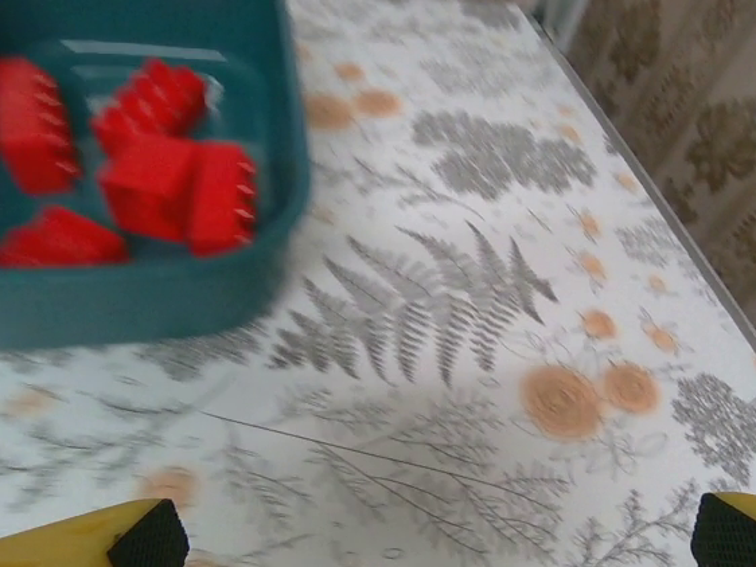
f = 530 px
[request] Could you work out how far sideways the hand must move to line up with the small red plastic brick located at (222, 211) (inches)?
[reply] left: 3.7 in
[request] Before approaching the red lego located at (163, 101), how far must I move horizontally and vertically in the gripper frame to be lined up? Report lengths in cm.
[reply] left: 14.5 cm; up: 6.1 cm
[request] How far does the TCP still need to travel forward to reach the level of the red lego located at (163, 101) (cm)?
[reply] 23.5 cm
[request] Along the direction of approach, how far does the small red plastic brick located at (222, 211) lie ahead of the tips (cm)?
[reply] 16.5 cm
